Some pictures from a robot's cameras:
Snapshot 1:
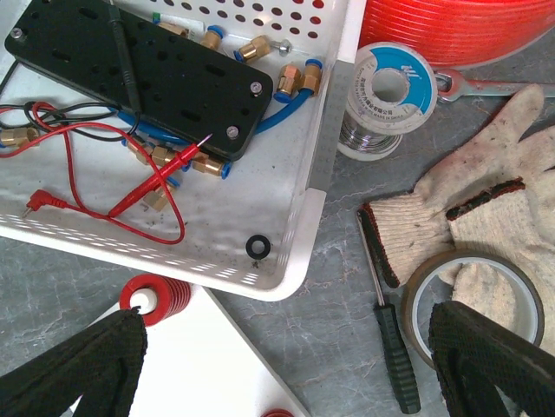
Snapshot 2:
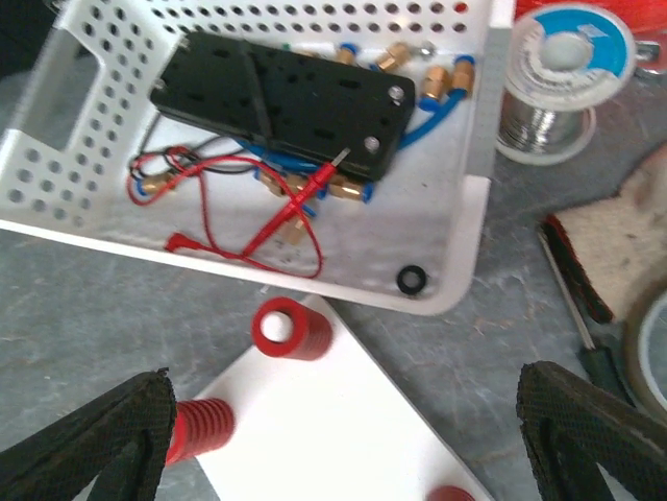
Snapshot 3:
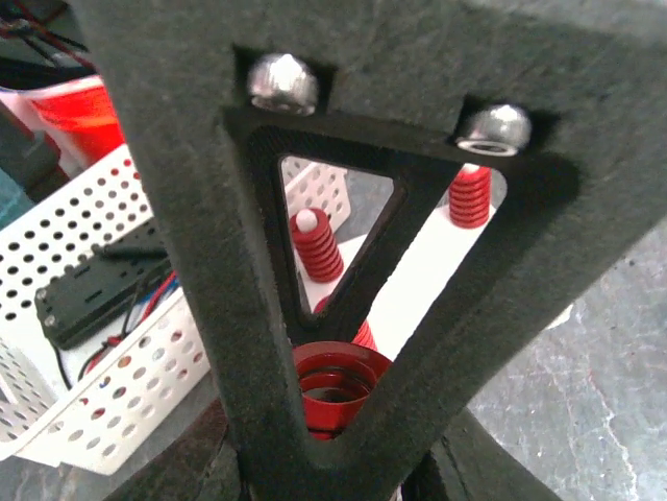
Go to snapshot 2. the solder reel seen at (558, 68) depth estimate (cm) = 20.6
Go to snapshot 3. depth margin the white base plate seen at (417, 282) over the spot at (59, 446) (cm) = 6.6
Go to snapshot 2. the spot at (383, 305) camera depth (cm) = 17.2
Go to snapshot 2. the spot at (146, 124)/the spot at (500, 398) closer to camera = spot at (500, 398)
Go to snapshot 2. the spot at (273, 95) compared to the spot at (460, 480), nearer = spot at (460, 480)
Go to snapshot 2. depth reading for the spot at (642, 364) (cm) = 19.6
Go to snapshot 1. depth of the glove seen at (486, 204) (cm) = 24.2
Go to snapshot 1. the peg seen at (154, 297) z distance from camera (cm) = 18.8
